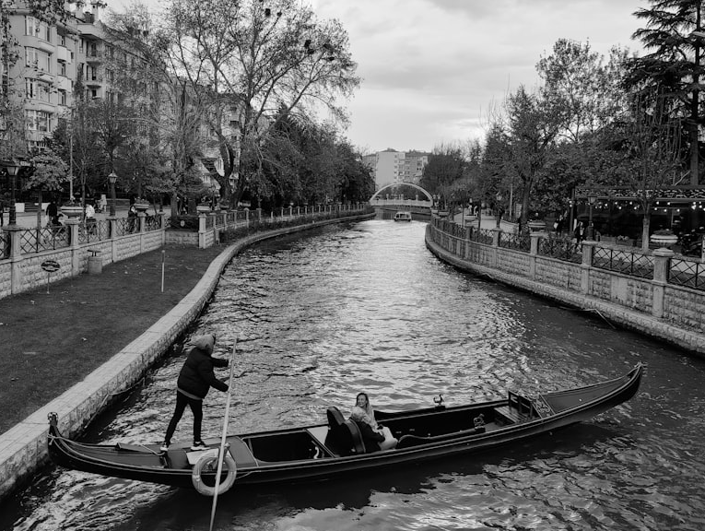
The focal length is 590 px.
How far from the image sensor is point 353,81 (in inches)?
1582

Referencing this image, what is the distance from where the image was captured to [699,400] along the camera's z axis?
12.0m

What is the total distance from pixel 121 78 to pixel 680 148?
32526 millimetres

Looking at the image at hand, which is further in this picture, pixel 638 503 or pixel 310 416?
pixel 310 416

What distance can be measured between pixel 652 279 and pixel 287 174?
2813cm

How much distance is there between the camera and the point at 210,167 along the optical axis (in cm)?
4236

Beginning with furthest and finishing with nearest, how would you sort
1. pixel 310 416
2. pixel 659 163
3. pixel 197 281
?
pixel 659 163 > pixel 197 281 > pixel 310 416

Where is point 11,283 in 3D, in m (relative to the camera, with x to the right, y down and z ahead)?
(-8.94, 0.46, 15.63)

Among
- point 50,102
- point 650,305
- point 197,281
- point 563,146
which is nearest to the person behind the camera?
point 650,305

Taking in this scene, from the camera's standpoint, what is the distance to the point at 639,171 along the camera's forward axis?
29143mm

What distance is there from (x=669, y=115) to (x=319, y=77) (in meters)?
21.2

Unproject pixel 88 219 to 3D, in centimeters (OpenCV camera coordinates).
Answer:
(-1148, -199, 2575)

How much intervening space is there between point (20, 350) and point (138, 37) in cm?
2827

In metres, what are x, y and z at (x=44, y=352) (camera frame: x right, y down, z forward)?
(-5.84, 1.64, 11.36)

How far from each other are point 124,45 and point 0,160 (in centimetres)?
984

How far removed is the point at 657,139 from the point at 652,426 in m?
22.9

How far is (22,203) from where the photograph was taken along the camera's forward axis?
42872mm

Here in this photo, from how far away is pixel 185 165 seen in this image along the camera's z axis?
35.9 metres

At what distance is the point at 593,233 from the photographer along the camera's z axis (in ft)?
108

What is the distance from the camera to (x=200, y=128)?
3695cm

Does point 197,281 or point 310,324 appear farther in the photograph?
point 197,281

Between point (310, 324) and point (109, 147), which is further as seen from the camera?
point (109, 147)

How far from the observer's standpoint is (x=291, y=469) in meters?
7.85
